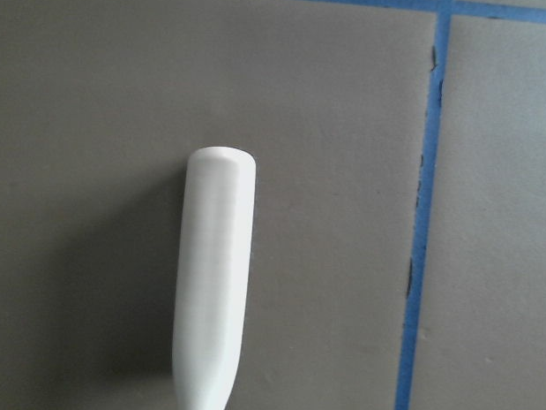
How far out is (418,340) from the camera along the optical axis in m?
0.28

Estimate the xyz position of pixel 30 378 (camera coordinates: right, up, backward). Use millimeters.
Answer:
(-168, -120, -283)

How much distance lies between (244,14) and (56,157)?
0.16 metres

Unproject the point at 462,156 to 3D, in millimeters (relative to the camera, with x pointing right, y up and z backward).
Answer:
(131, 33, -281)

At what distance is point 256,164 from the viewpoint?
28.2 centimetres

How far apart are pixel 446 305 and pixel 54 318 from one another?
27.1cm

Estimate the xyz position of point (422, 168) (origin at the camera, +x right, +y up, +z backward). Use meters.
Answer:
(0.104, 0.025, -0.281)

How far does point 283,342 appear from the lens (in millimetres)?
281

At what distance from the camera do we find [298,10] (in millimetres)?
282

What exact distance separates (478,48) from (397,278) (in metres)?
0.17

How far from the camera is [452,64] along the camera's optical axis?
282 millimetres

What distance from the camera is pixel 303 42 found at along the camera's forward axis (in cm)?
28.2

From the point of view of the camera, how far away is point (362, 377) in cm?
28.0

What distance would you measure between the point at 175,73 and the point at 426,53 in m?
0.17

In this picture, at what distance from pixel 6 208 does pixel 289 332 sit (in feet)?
0.70

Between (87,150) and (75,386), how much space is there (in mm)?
163

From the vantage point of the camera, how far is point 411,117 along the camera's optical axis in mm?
281

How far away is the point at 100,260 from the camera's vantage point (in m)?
0.28
